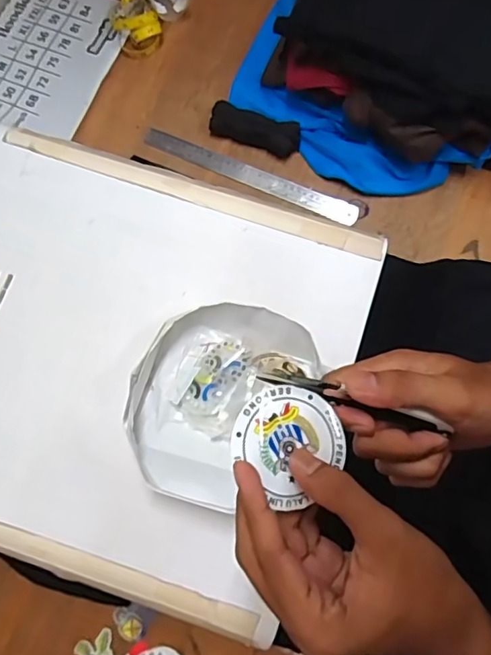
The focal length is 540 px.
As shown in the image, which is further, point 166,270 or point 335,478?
point 166,270

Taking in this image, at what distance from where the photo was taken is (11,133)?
1.957ft

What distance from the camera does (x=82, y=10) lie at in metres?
0.826

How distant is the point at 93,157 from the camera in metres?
0.587

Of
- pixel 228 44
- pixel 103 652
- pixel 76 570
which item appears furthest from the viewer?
pixel 228 44

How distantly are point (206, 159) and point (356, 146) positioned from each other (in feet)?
0.705

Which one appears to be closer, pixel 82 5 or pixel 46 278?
pixel 46 278

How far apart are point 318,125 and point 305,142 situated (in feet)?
0.093

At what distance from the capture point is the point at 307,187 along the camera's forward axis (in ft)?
2.431

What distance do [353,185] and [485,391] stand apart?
0.478 meters

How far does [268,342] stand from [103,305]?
6.97 inches

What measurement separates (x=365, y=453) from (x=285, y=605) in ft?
0.304

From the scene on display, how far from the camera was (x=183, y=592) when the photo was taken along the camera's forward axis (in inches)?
19.88

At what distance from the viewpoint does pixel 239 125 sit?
74.3cm

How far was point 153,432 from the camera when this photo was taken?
520mm

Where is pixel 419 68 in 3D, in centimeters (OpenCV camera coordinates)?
(20.8, -31.0, 61.0)

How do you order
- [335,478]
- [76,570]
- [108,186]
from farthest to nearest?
1. [108,186]
2. [76,570]
3. [335,478]

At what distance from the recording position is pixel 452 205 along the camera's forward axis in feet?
2.398

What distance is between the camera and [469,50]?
876 mm

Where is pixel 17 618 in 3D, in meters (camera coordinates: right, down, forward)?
(-0.265, 0.338, 0.674)

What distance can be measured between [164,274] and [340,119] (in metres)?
0.355

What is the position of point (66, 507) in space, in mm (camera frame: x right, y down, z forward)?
(-166, 166, 527)
